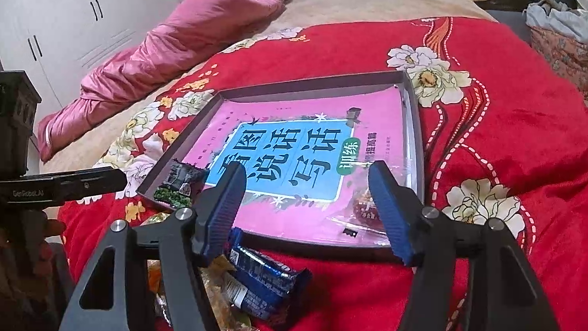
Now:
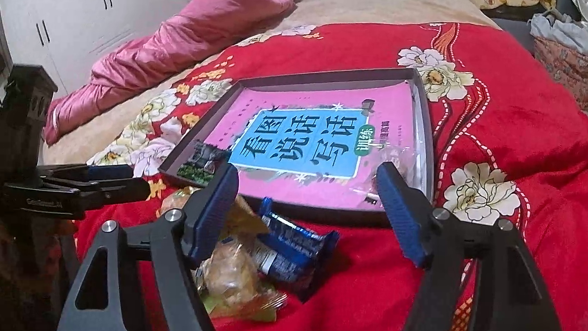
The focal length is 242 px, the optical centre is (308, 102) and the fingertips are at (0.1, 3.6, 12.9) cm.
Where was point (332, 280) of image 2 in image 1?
[309, 317]
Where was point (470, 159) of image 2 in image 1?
[468, 175]
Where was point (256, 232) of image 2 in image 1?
[223, 268]
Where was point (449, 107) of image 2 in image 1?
[444, 113]
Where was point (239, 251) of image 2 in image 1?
[208, 286]
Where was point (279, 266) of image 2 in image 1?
[251, 301]
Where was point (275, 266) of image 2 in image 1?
[247, 301]
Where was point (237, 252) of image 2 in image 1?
[207, 286]
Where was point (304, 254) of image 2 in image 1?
[274, 292]
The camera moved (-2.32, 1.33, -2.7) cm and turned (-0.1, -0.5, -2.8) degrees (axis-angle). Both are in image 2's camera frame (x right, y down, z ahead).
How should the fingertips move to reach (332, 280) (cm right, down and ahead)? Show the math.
In image 1: (309, 317)
Lens distortion: too large to triangulate
Depth ≈ 14.2 cm
Right of the camera ≈ 1.7 cm
Down from the camera ≈ 13.2 cm
From the fingertips = (right, down, depth) - fingertips = (1.7, 13.2, 14.2) - (0.1, 3.6, 12.9) = (1.6, 9.6, 1.3) cm
Between the fingers? no
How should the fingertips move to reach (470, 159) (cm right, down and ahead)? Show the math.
In image 1: (468, 175)
Lens distortion: too large to triangulate
Depth ≈ 19.2 cm
Right of the camera ≈ 15.8 cm
Down from the camera ≈ 5.5 cm
From the fingertips = (right, down, depth) - fingertips = (15.8, 5.5, 19.2) - (0.1, 3.6, 12.9) = (15.7, 1.9, 6.3) cm
Between the fingers? no
